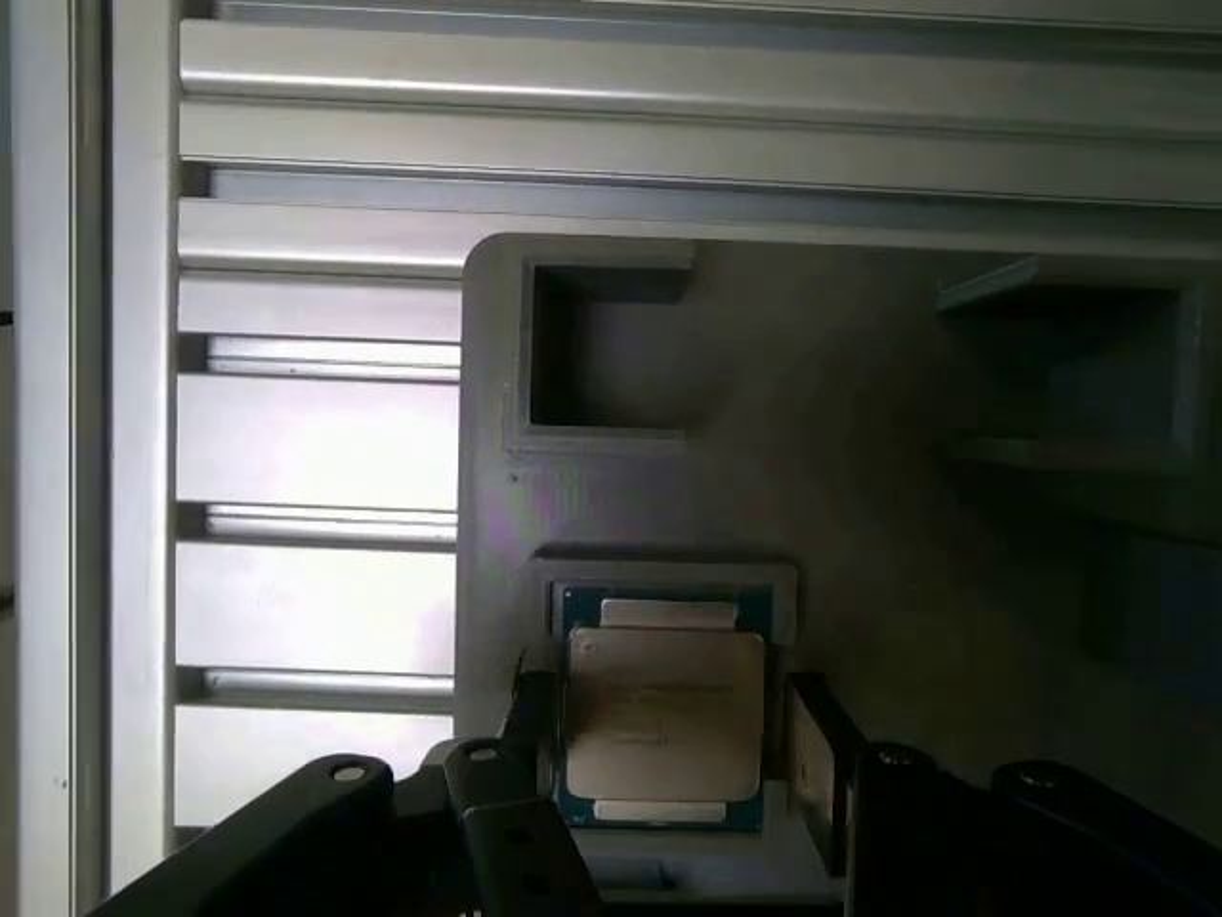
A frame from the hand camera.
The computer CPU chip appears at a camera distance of one hundred sixty-one millimetres.
